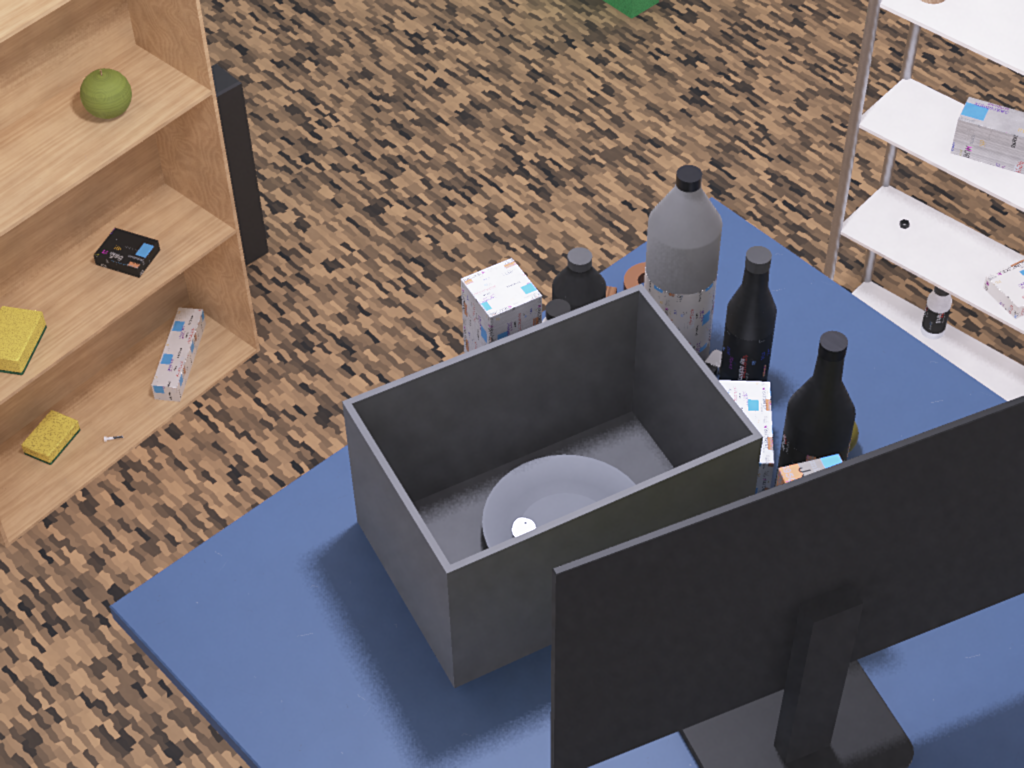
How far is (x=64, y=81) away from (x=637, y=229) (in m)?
1.196

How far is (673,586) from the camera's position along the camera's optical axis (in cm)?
163.6

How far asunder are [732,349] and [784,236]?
1.417 meters

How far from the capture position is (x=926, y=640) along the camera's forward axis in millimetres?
2054

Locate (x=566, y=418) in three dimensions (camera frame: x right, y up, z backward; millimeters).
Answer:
(66, -42, -2218)

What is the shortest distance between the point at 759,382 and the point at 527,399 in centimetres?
28.4

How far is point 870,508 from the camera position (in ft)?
5.521

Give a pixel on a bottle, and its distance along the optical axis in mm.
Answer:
[750, 322], 2180 mm

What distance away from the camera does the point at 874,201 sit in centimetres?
328.7

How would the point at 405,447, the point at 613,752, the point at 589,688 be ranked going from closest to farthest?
the point at 589,688 < the point at 613,752 < the point at 405,447

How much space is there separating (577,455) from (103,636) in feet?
3.762

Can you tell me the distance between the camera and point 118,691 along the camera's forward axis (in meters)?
2.931

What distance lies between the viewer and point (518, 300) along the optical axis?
2.126m

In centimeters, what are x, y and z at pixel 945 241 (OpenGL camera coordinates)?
(76.4, 25.1, -321.8)

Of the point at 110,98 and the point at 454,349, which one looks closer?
the point at 110,98

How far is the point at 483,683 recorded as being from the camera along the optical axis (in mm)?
2024

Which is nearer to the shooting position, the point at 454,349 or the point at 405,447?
the point at 405,447

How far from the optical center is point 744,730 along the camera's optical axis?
197.0 cm
